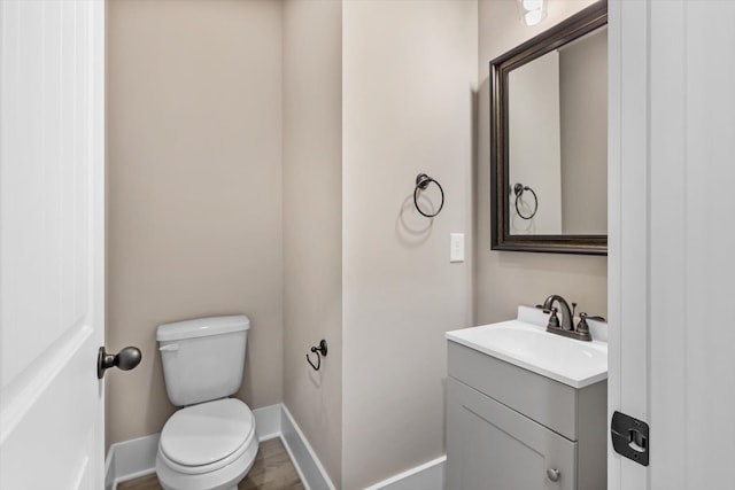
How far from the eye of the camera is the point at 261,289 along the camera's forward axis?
6.91 ft

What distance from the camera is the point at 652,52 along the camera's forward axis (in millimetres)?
542

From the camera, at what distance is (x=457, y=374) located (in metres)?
1.29

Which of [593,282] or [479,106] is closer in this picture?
[593,282]

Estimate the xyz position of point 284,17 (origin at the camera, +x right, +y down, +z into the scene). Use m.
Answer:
(-0.50, -1.36, 2.08)

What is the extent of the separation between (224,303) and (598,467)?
1815mm

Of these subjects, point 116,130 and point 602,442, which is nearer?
point 602,442

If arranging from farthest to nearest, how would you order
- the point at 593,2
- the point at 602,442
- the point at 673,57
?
1. the point at 593,2
2. the point at 602,442
3. the point at 673,57

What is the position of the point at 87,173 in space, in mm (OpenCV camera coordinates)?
(-533, -136, 665)

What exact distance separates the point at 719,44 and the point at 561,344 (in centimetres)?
104

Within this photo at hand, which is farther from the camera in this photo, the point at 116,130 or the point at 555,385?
the point at 116,130

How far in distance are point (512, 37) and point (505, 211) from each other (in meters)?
0.78

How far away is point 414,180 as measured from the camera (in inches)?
60.9

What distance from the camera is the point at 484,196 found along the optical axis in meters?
1.71

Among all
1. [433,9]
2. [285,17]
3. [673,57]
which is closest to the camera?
[673,57]

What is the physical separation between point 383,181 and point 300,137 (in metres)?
0.63

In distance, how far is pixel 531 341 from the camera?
4.42ft

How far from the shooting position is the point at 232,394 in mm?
1931

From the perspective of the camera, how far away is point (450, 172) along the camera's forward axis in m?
1.66

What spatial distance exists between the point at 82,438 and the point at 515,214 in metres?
1.57

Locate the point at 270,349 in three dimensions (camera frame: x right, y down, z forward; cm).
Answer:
(-60, 64, 214)

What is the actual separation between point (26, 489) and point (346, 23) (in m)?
1.53

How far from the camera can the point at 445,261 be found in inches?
65.1
